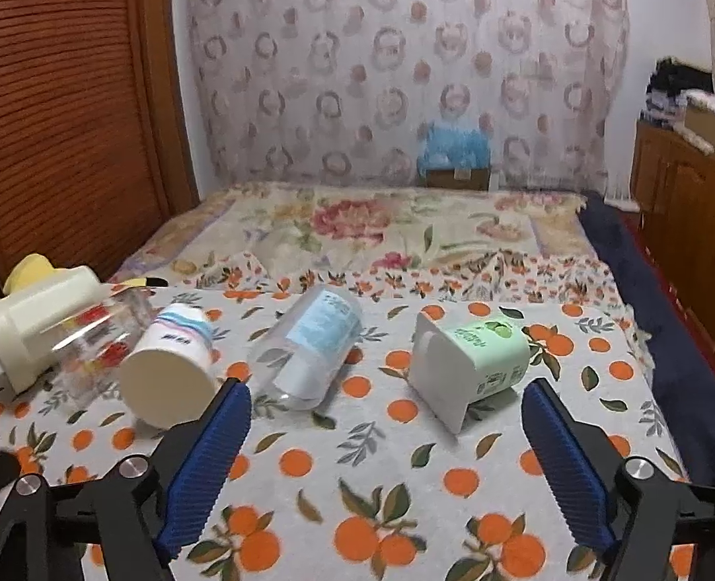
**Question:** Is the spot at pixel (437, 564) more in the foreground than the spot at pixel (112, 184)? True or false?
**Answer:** true

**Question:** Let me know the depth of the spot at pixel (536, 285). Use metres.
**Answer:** about 0.858 meters

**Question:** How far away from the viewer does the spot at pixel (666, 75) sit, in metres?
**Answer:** about 1.326 meters

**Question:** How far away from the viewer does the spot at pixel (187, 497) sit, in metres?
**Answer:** about 0.071 meters

